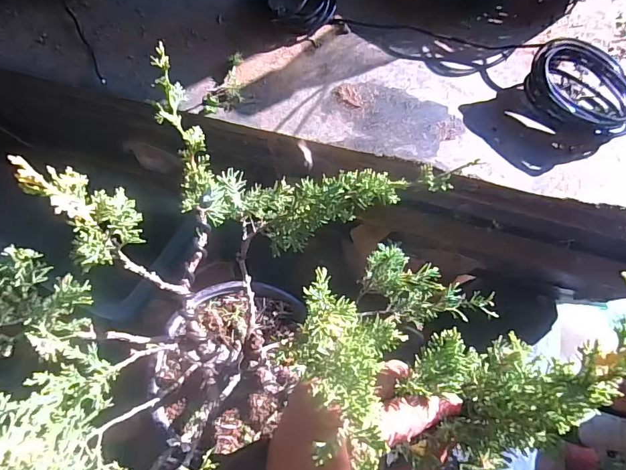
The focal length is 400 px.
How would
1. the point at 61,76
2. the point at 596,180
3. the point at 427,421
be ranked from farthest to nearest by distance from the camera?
the point at 61,76, the point at 596,180, the point at 427,421

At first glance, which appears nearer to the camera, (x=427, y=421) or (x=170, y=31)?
(x=427, y=421)

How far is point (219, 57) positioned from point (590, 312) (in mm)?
618

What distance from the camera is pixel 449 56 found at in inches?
13.41

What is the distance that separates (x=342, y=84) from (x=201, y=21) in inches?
5.54

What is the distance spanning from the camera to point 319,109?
0.328m

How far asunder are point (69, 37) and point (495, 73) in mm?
371

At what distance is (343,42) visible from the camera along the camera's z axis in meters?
0.345

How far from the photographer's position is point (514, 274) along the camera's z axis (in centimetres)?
40.5

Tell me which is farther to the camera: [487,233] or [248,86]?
[487,233]

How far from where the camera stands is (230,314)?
36.4 cm

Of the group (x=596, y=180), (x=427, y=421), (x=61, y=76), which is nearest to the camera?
(x=427, y=421)

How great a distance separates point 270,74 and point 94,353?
246 millimetres

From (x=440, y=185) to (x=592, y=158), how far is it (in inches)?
6.45

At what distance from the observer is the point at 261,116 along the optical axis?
32.6cm

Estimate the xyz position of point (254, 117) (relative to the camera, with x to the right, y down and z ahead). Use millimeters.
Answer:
(-48, -97, 327)

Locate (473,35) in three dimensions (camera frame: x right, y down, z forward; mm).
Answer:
(141, -175, 343)

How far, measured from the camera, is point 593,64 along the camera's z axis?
305 millimetres

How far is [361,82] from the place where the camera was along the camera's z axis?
13.10 inches

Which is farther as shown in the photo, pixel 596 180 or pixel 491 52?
pixel 491 52

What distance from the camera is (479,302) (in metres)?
0.304

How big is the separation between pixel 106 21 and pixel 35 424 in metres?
0.322

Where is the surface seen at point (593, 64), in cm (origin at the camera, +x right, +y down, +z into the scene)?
(22.0, -13.3, 30.5)
